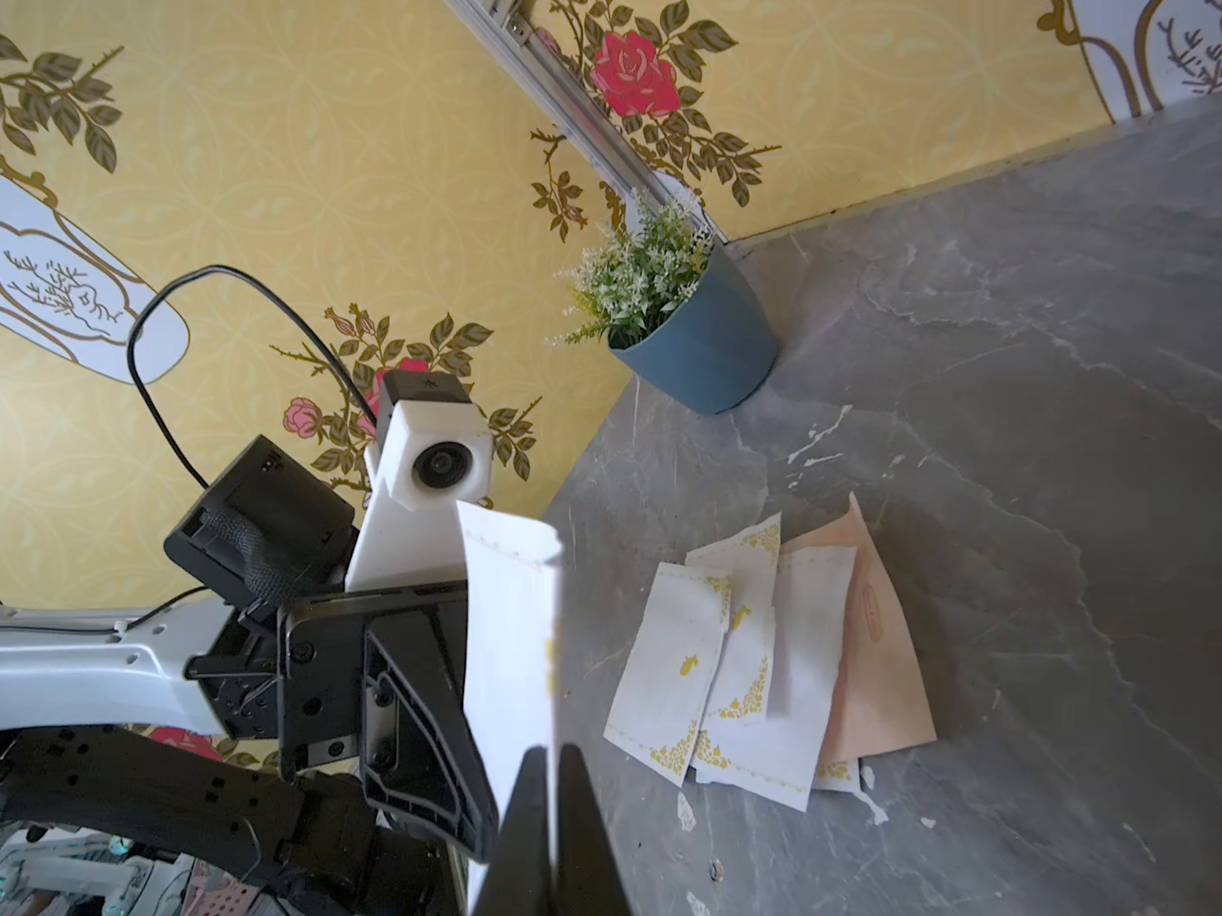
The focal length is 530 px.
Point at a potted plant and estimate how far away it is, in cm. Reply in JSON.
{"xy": [663, 291], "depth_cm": 45.4}
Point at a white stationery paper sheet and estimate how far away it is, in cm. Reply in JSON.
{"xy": [763, 758], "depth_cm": 30.7}
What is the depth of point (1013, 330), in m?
0.34
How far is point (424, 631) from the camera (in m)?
0.18
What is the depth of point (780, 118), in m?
0.55
